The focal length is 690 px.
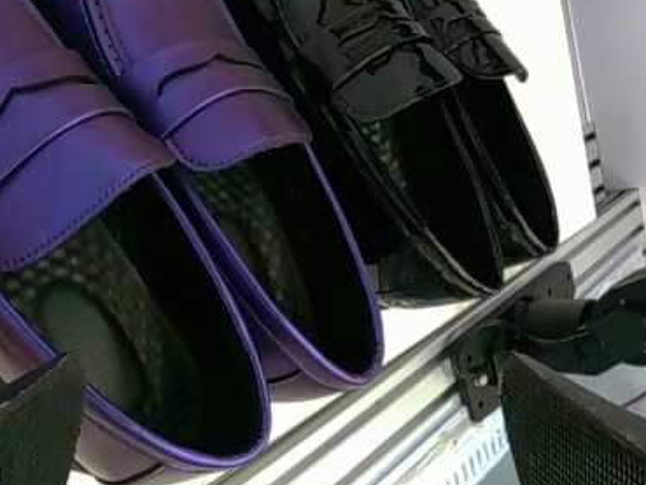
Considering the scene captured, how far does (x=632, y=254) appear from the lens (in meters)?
0.790

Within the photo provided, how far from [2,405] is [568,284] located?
0.613 meters

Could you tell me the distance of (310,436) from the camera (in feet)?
1.382

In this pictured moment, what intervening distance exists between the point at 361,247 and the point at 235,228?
8.4 cm

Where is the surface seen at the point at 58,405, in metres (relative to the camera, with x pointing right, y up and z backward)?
(-0.052, -0.032, -0.132)

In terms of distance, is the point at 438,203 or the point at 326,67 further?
the point at 438,203

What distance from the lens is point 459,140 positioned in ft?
1.327

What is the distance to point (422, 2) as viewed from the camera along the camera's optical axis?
42.0 centimetres

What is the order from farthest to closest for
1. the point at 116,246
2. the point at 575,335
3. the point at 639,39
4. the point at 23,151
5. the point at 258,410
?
1. the point at 639,39
2. the point at 575,335
3. the point at 116,246
4. the point at 258,410
5. the point at 23,151

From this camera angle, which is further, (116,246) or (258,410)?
(116,246)

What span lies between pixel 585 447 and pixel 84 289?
0.744ft

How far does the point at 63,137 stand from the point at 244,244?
0.132 metres

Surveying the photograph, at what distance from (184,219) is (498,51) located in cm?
24.6

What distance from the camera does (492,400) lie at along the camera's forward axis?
0.547 meters

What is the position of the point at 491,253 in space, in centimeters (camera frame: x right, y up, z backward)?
(9.4, -0.6, -38.8)

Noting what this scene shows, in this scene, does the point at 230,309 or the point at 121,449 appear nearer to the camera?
the point at 121,449

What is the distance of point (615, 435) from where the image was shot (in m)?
0.099

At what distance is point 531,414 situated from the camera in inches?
5.18

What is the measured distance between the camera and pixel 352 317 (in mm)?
330

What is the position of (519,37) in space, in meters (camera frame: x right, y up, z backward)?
(0.176, 0.183, -0.633)

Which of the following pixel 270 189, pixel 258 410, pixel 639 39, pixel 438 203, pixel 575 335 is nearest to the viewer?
pixel 258 410

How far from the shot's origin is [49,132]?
22.5 cm

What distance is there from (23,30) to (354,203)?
7.59 inches
